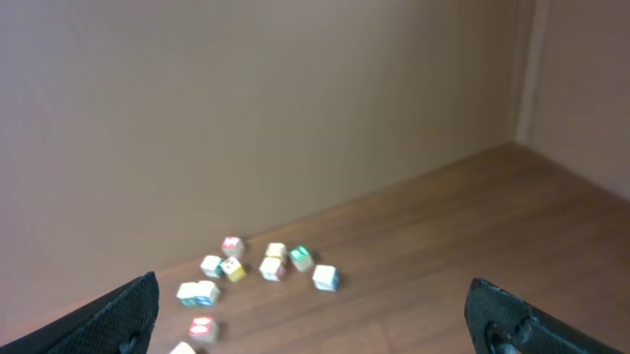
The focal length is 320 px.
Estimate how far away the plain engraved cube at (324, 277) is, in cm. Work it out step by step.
True span ≈ 4.2 cm
Edges: (313, 277), (338, 277)
Span in pixels = 338 − 313 = 25 px
Depth = focal length × true span ÷ span in pixels = 320 × 4.2 ÷ 25 = 53.8 cm
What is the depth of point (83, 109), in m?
0.506
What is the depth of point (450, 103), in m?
0.663
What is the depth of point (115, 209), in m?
0.607
